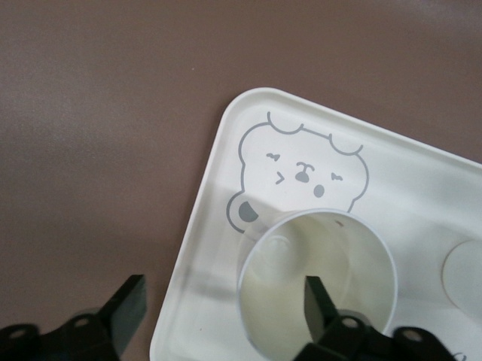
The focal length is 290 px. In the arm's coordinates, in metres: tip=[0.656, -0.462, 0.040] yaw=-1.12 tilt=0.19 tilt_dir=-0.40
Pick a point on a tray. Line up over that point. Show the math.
Tray: at (417, 192)
Going straight down, the gripper lands at: (220, 274)
Error right in the image: about 0.153 m
Error up in the image: about 0.055 m
Image right, in the arm's axes = (cos(yaw), sin(yaw)) = (cos(-1.12), sin(-1.12)) = (0.436, -0.900)
Image up, in the arm's axes = (-sin(yaw), cos(yaw)) = (0.900, 0.436)
Move = error right * image right + error up * image up = 0.153 * (0.436, -0.900) + 0.055 * (0.900, 0.436) = (0.116, -0.114) m
Goal = tip + move = (0.656, -0.462) + (0.116, -0.114) = (0.772, -0.576) m
Distance to move = sqrt(0.116^2 + (-0.114)^2) = 0.163 m
Lined up before moving (within 0.02 m)? 0.163 >= 0.02, so no
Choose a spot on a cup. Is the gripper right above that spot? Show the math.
Cup: at (330, 244)
Going straight down, the gripper lands at: (220, 274)
Error right in the image: about 0.071 m
Error up in the image: about 0.021 m
Image right, in the arm's axes = (cos(yaw), sin(yaw)) = (cos(-1.12), sin(-1.12)) = (0.436, -0.900)
Image up, in the arm's axes = (-sin(yaw), cos(yaw)) = (0.900, 0.436)
Move = error right * image right + error up * image up = 0.071 * (0.436, -0.900) + 0.021 * (0.900, 0.436) = (0.050, -0.055) m
Goal = tip + move = (0.656, -0.462) + (0.050, -0.055) = (0.706, -0.517) m
Distance to move = sqrt(0.050^2 + (-0.055)^2) = 0.074 m
Lined up (within 0.02 m)? 0.074 >= 0.02, so no
